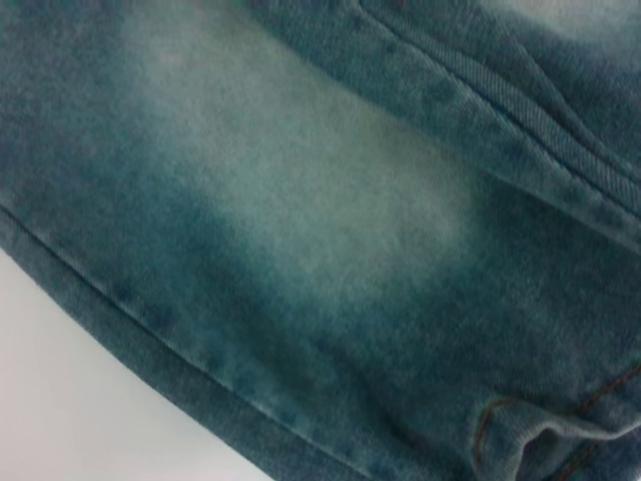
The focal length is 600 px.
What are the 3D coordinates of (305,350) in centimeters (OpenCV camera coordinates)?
(-0.8, 4.0, 22.1)

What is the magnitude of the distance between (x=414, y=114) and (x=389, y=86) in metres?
0.013

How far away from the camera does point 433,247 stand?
21.8cm

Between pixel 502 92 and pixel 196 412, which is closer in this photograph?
pixel 502 92

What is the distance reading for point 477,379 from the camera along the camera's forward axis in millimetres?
205

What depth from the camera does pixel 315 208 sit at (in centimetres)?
23.1

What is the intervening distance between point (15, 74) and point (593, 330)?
0.858 feet

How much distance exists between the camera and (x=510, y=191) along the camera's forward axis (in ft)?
0.707

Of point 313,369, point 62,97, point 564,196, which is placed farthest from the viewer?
point 62,97

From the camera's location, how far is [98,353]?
241mm

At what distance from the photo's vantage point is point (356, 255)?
22.4 cm

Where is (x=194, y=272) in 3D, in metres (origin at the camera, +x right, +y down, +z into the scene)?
(-0.052, 0.012, 0.237)

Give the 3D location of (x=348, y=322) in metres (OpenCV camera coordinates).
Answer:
(0.008, 0.029, 0.219)

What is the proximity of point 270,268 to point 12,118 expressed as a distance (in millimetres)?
141

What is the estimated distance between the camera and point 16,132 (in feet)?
0.884

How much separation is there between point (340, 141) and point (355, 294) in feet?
0.196

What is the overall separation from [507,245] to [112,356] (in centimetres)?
15.5

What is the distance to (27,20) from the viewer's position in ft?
0.919

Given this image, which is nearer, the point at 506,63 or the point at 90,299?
the point at 506,63

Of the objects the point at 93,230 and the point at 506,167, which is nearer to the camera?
the point at 506,167

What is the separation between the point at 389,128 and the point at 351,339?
8.1cm

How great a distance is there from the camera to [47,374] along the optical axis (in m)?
0.244

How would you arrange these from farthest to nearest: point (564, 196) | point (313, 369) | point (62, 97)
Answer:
1. point (62, 97)
2. point (313, 369)
3. point (564, 196)
